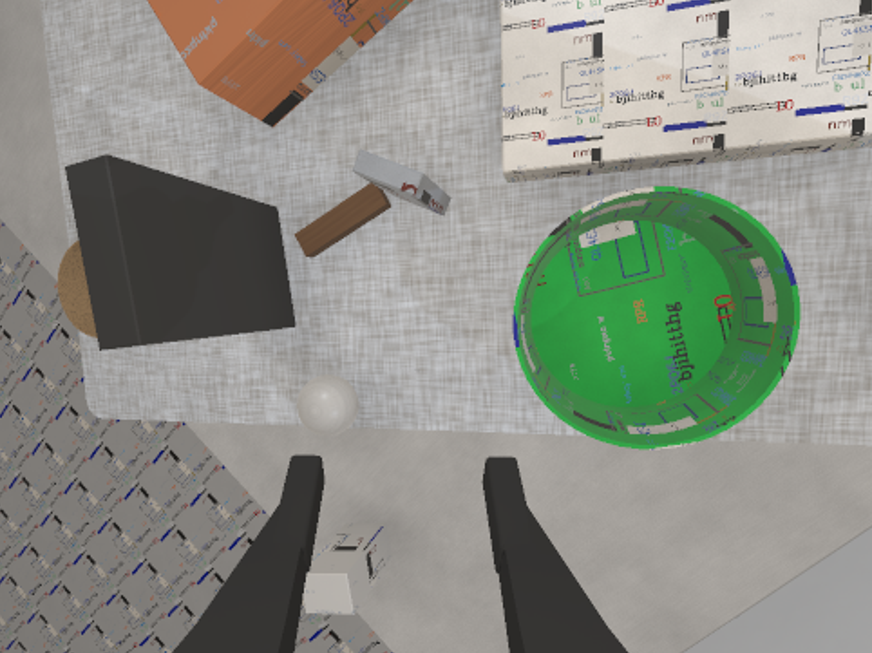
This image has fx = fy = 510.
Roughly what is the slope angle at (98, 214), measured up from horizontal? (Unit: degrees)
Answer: 0
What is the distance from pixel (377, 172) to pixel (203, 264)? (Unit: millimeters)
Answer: 103
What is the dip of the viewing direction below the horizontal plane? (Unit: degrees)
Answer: 76
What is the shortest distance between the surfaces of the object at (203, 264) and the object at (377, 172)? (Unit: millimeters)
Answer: 83
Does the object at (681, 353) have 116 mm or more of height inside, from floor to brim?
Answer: No
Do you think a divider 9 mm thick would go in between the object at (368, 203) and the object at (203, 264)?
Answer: Yes
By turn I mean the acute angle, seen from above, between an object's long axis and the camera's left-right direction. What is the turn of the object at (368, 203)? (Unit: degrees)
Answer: 28
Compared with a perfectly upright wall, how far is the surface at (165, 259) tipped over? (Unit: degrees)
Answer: 0
